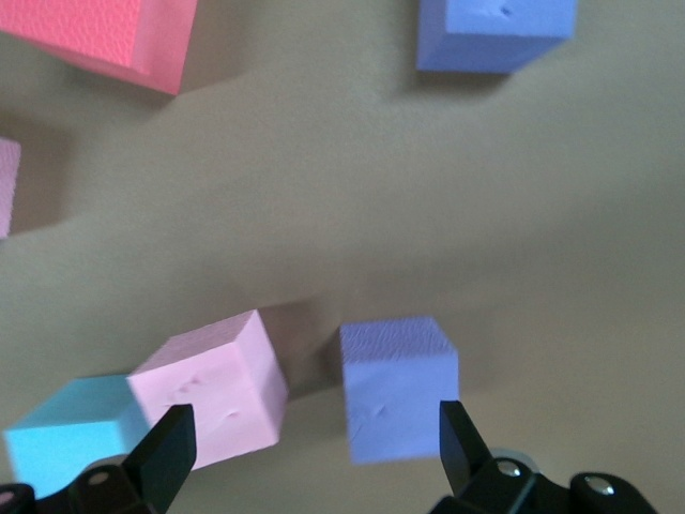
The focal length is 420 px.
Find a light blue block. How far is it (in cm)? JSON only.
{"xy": [400, 363], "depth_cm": 21.9}
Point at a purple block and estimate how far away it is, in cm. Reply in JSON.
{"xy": [482, 36], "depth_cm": 19.5}
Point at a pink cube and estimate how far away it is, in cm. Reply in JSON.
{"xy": [11, 150], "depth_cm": 24.1}
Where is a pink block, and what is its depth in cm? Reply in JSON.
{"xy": [219, 368], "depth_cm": 21.6}
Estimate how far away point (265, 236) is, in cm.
26.2
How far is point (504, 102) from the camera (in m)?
0.25
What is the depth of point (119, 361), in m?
0.27
